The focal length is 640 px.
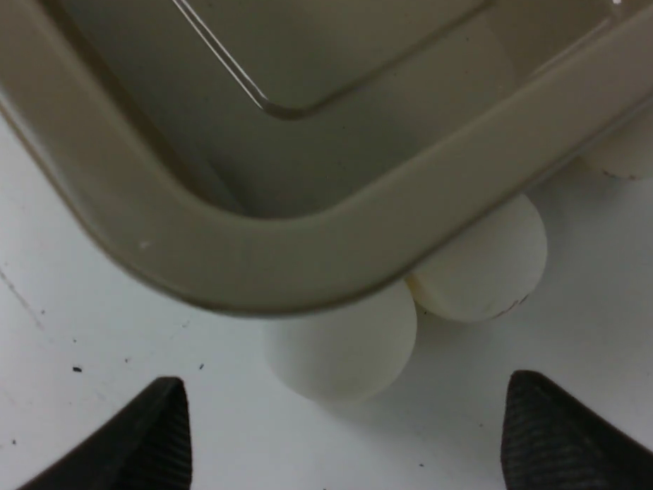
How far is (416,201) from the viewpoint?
0.098m

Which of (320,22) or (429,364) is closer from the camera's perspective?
(429,364)

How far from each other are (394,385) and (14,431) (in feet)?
0.328

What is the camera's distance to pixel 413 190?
0.322 ft

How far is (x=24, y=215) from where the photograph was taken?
0.599ft

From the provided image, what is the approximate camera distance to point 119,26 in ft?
0.670

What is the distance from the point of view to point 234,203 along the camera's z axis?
18.8 cm

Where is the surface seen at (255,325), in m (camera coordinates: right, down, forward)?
(-0.020, 0.023, 0.181)

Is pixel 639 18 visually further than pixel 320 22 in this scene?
No

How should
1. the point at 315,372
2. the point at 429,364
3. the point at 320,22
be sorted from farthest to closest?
the point at 320,22, the point at 429,364, the point at 315,372

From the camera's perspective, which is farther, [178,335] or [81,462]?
[178,335]

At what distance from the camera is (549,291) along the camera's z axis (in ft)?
0.647

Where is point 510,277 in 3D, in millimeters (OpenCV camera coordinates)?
(49, 9, 172)

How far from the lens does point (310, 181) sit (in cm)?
19.4

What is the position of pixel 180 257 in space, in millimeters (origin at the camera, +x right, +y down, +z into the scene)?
(-21, 2, 90)

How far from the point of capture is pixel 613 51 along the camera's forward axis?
0.113 meters

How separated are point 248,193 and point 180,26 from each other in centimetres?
6.2

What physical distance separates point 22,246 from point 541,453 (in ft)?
0.479

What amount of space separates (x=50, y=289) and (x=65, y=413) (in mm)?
34

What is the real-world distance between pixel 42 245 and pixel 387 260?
124 millimetres

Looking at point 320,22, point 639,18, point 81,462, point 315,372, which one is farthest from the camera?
point 320,22

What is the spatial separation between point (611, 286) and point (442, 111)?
0.253 feet

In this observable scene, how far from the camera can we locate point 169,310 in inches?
7.04
